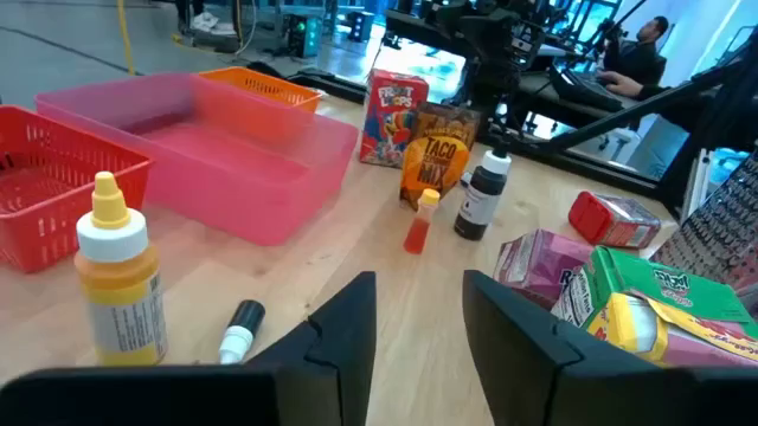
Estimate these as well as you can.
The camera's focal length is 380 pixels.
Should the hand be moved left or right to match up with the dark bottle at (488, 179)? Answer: Right
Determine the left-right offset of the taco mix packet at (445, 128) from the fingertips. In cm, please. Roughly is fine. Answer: 6 cm right
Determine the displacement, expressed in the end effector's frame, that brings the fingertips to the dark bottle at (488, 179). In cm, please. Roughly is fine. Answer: 10 cm right, then 4 cm down, then 28 cm forward
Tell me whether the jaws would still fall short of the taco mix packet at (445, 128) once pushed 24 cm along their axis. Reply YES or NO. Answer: YES
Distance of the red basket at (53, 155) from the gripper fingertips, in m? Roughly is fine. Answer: 0.38 m
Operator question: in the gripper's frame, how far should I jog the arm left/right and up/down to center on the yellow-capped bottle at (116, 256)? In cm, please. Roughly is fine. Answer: 13 cm left, then 2 cm down
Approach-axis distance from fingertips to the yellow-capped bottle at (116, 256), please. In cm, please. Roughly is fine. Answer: 6 cm
